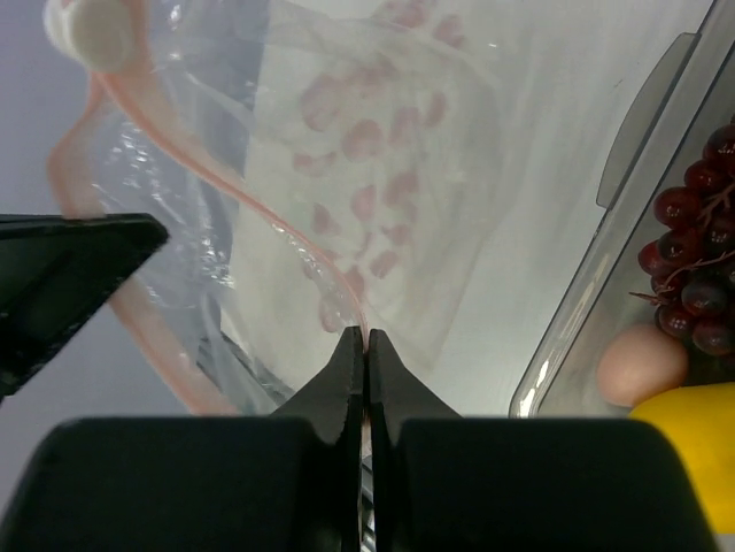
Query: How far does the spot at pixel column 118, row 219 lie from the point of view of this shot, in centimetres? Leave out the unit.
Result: 19.1
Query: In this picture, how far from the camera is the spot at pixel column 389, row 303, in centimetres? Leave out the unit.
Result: 46.4
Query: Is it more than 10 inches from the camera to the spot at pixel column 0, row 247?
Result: Nope
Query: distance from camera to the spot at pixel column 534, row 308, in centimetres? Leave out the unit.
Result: 36.5
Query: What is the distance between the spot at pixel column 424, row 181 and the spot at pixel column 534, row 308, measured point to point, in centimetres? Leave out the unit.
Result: 15.5
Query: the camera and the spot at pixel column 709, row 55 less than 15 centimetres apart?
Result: Nope
